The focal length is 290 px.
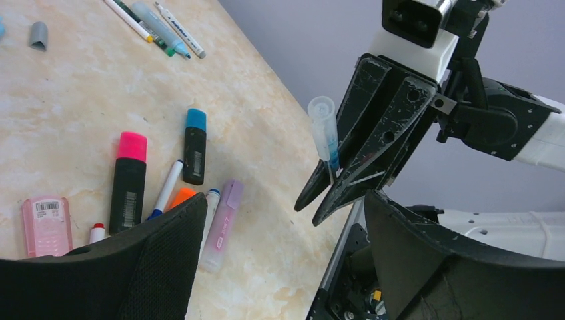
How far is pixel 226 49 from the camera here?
0.551 m

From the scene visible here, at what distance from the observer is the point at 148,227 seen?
0.314 feet

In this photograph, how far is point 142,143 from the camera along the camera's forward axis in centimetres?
29.3

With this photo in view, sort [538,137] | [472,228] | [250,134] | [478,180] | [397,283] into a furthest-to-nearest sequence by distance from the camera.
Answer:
[478,180]
[250,134]
[472,228]
[538,137]
[397,283]

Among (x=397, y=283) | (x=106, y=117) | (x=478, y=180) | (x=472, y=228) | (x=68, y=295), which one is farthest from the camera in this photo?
(x=478, y=180)

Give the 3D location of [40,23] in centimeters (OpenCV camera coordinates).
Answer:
(-24.9, -13.9, 28.8)

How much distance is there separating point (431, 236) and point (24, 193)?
27.6cm

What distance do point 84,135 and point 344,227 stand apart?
0.415 meters

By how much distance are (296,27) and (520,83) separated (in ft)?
1.513

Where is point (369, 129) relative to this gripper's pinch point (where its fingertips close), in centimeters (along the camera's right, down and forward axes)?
(6.2, -4.2, 6.7)

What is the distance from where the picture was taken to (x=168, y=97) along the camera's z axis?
14.80 inches

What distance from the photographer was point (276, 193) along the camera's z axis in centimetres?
43.1

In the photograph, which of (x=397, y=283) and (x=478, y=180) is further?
(x=478, y=180)

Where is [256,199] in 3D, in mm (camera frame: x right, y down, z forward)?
(-42, 54, 393)

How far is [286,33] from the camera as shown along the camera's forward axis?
0.670m

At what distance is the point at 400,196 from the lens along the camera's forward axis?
0.715 meters

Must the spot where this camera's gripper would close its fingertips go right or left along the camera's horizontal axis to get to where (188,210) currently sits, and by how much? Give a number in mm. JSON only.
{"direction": "left", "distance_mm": 41}

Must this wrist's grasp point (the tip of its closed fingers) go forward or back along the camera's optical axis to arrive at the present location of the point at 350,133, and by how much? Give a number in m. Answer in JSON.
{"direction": "forward", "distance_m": 0.065}

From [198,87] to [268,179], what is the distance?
6.80 inches

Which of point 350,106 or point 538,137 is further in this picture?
point 538,137

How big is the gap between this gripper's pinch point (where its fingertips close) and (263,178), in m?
0.281

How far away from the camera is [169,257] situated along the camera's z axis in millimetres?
99

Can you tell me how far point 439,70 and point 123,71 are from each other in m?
0.340

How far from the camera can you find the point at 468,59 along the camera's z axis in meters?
0.254

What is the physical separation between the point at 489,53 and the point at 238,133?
0.487 m

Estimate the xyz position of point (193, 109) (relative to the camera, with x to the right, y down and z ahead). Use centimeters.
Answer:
(-12.2, -6.6, 37.5)

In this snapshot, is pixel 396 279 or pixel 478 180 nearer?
pixel 396 279
